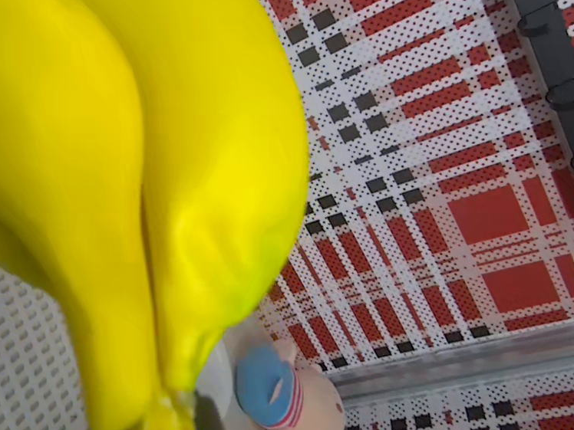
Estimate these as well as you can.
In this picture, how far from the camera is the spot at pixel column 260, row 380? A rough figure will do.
The spot at pixel column 260, row 380 lies at roughly 26 inches from the camera.

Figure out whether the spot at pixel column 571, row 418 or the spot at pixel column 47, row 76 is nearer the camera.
When the spot at pixel column 47, row 76 and the spot at pixel column 571, row 418 are compared by distance to the camera, the closer is the spot at pixel column 47, row 76.

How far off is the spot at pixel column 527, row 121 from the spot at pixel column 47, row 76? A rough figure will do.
The distance of the spot at pixel column 47, row 76 from the spot at pixel column 527, row 121 is about 27 inches.

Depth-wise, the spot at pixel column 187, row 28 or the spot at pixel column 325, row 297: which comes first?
Measured from the camera, the closer of the spot at pixel column 187, row 28 and the spot at pixel column 325, row 297 is the spot at pixel column 187, row 28.

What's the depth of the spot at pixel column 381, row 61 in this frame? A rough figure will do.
Along the camera's viewing axis, the spot at pixel column 381, row 61 is 25 inches out.

